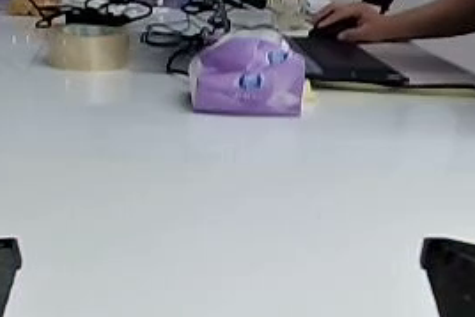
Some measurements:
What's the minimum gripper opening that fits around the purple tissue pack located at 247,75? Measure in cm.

11.9 centimetres.

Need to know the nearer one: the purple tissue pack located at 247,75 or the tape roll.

The purple tissue pack.

